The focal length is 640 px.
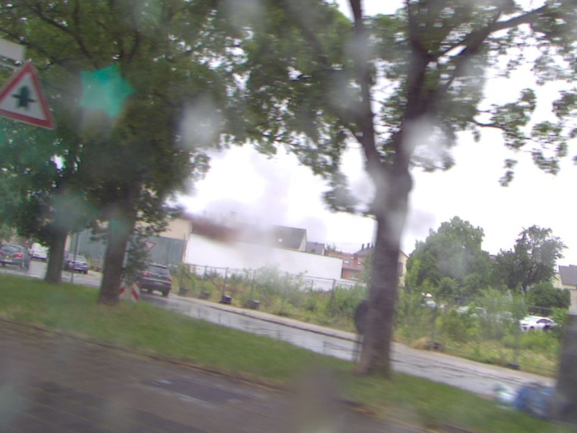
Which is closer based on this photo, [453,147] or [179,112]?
[453,147]

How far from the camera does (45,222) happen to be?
24488 millimetres

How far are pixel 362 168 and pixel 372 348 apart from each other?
339cm

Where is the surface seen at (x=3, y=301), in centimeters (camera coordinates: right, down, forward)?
(-580, 172, 1395)

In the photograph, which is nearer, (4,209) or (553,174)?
(553,174)

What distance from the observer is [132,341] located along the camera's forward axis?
9807 mm

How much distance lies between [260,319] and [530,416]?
20833mm

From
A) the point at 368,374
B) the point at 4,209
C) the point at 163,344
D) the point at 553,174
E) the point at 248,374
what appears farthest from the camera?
the point at 4,209

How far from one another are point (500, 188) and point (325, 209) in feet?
18.8

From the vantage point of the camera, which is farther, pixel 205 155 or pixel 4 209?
pixel 4 209

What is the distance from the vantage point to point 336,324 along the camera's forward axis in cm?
2732

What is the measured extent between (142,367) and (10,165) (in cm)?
1517

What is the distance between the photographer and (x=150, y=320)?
48.9 ft

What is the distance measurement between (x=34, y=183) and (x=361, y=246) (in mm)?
17491

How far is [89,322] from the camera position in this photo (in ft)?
38.9

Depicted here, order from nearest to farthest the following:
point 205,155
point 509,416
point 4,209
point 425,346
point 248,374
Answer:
point 509,416 → point 248,374 → point 205,155 → point 425,346 → point 4,209

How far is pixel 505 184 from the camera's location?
43.7ft

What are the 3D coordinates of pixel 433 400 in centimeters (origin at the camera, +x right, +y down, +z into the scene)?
(180, 219, 765)

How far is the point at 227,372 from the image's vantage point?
324 inches

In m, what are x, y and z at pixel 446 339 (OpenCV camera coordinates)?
(5.61, 4.17, 22.09)

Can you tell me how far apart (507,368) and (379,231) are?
11731mm

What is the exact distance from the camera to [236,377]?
26.5ft

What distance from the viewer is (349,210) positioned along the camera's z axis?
9.30 metres
